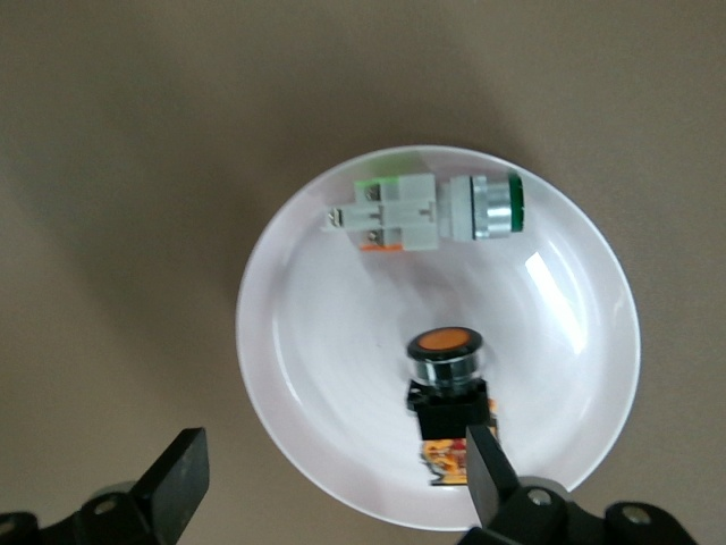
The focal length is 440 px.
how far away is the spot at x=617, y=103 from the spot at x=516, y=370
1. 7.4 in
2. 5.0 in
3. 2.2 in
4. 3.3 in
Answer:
2.
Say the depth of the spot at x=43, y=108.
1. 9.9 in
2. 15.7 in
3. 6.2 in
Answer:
1.
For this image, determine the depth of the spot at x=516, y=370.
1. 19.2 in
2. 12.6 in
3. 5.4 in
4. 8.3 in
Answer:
4.
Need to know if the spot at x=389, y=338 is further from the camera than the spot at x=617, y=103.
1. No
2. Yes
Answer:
2.
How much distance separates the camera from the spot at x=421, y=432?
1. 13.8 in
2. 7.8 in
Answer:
2.
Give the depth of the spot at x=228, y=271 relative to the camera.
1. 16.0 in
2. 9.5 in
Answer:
2.
